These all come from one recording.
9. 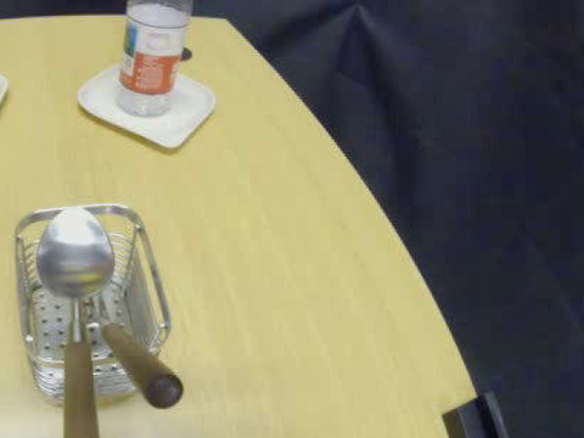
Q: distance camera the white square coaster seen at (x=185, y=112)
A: 20.0 in
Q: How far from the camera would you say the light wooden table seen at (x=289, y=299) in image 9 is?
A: 15.2 in
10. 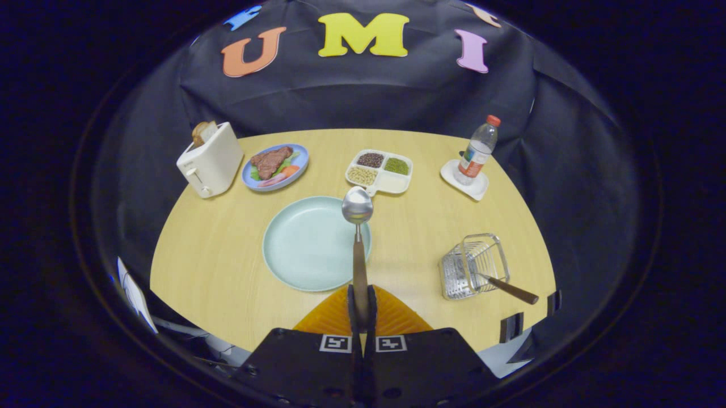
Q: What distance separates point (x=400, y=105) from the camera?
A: 26.2 in
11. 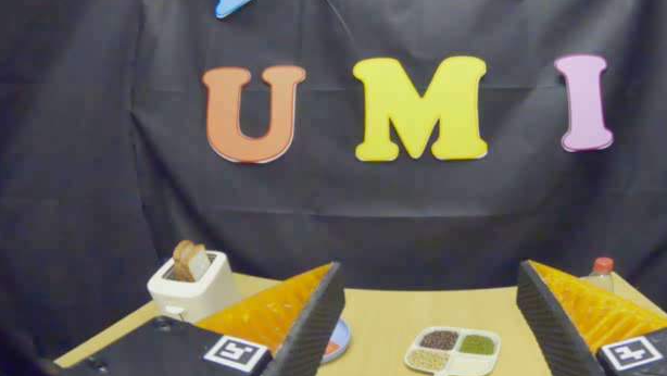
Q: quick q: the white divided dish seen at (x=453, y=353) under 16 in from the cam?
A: no
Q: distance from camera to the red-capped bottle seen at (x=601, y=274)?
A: 17.1 in
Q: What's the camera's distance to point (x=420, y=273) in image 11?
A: 38.1 in
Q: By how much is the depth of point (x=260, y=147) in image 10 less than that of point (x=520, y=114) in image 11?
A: 9.7 in
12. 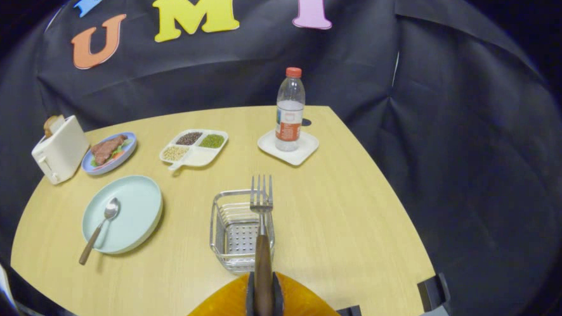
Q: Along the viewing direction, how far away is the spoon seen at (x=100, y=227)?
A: 10.8 in
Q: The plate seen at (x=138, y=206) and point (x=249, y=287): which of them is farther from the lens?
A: the plate seen at (x=138, y=206)
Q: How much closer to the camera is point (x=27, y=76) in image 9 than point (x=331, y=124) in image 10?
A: 10.0 in
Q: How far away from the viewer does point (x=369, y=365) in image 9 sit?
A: 14.7 in
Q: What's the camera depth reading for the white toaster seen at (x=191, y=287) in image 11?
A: 22.5 in
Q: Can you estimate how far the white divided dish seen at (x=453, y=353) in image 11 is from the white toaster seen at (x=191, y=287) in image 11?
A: 19.0 in
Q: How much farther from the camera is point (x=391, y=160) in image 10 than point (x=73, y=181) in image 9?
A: 4.5 in
